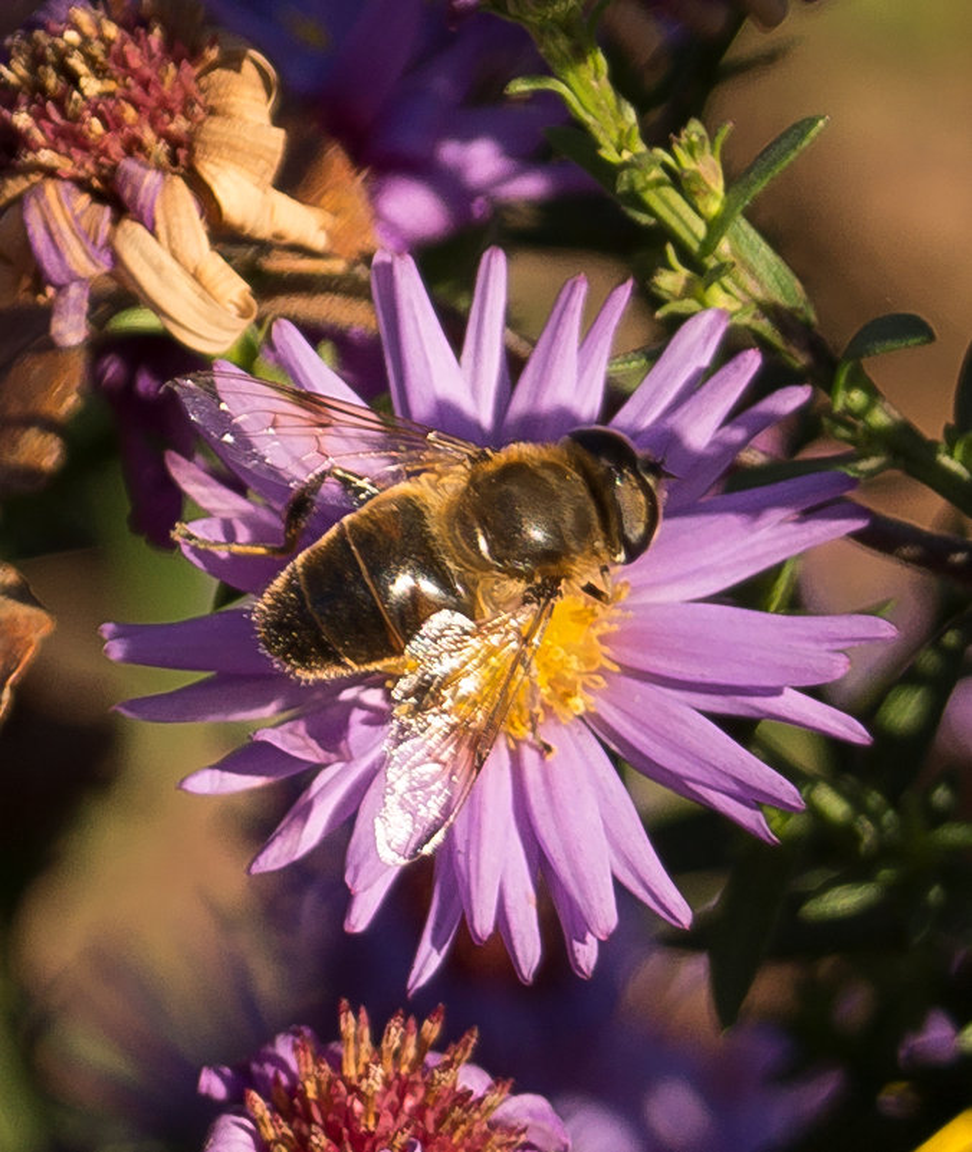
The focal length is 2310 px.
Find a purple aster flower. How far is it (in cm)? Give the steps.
Location: (583, 647)
Edges: (197, 791), (836, 475)
Span in pixels = sqrt((836 - 197)^2 + (791 - 475)^2) = 713 px
True span ≈ 2.4 cm
Depth = focal length * true span / span in pixels = 2310 * 2.4 / 713 = 7.8 cm
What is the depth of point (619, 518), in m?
0.076
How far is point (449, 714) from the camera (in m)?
0.075
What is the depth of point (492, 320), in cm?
7.9
